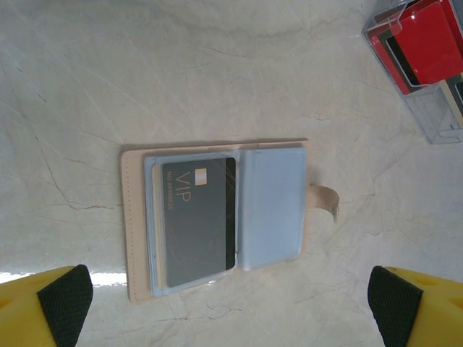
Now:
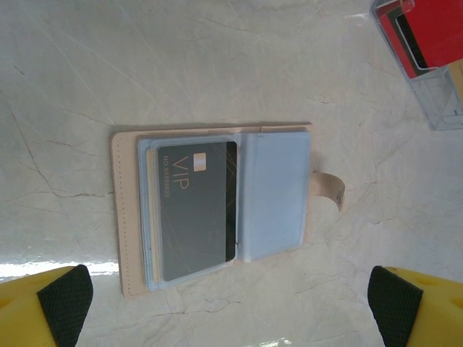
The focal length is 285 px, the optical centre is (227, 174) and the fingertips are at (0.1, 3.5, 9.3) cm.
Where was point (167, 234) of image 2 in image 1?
[171, 243]
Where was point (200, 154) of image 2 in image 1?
[201, 169]
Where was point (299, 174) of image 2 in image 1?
[296, 187]
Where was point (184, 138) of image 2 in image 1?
[186, 155]
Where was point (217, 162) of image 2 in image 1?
[217, 176]
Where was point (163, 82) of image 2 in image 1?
[167, 104]
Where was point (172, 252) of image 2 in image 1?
[175, 260]
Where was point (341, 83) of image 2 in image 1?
[335, 101]
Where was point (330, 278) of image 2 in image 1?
[331, 288]
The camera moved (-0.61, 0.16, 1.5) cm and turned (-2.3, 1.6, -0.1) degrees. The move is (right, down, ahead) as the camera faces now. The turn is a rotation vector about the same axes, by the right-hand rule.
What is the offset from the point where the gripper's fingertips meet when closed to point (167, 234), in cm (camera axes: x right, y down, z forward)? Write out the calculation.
Match in image 1: (171, 243)
Lens distortion: small
Without the rotation = (171, 243) rotated by (2.3, -1.6, 0.1) degrees = (163, 231)
Shift in x = 163 - 167 = -4 px, too small to triangulate
Depth ≈ 17.3 cm
Right of the camera = (x - centre x) * depth / focal length = (167 - 227) * 17.3 / 285 = -3.6 cm
Down from the camera = (y - centre y) * depth / focal length = (234 - 174) * 17.3 / 285 = 3.6 cm
From the fingertips = (right, down, depth) - fingertips = (-3.6, 3.6, 17.3) - (0.1, 3.5, 9.3) = (-3.7, 0.1, 8.0) cm
Would closing now pinch that exact spot? no
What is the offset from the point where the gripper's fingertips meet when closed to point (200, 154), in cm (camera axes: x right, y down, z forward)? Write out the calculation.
Match in image 1: (201, 169)
Lens distortion: small
Without the rotation = (201, 169) rotated by (2.3, -1.6, 0.1) degrees = (193, 157)
Shift in x = 193 - 200 = -7 px, too small to triangulate
Depth ≈ 17.4 cm
Right of the camera = (x - centre x) * depth / focal length = (200 - 227) * 17.4 / 285 = -1.6 cm
Down from the camera = (y - centre y) * depth / focal length = (154 - 174) * 17.4 / 285 = -1.2 cm
From the fingertips = (right, down, depth) - fingertips = (-1.6, -1.2, 17.4) - (0.1, 3.5, 9.3) = (-1.7, -4.7, 8.1) cm
Would closing now pinch that exact spot? no
